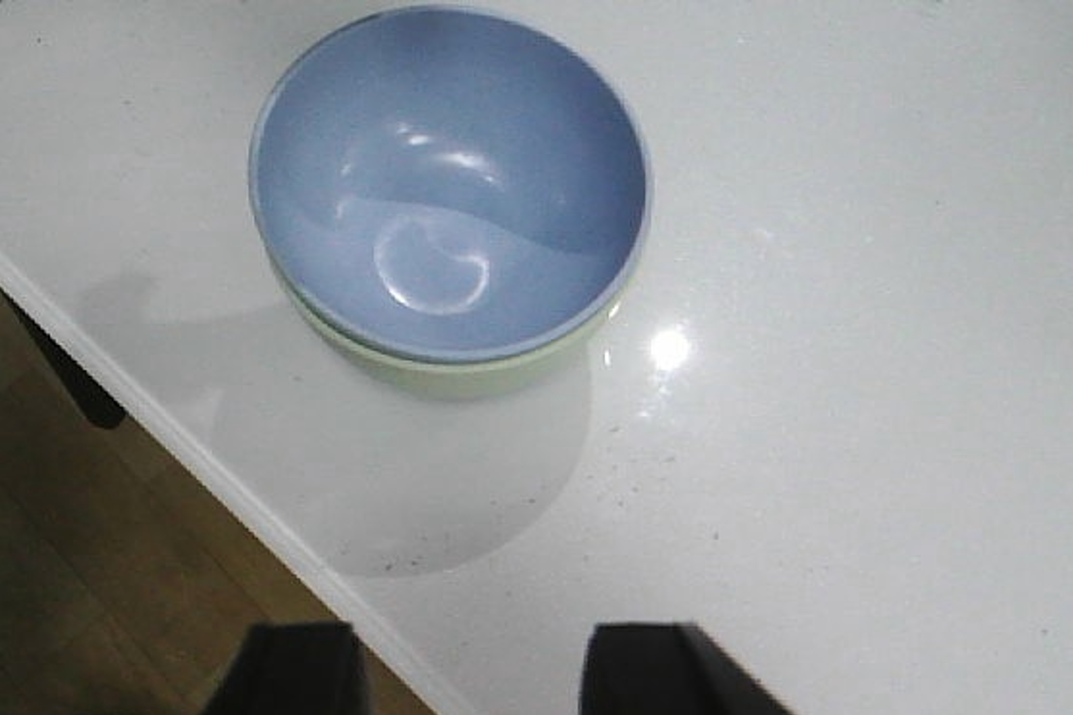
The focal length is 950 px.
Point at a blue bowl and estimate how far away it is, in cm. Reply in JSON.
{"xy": [447, 168], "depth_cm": 38.0}
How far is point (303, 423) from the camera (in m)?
0.364
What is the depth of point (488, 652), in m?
0.326
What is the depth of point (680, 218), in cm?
40.7
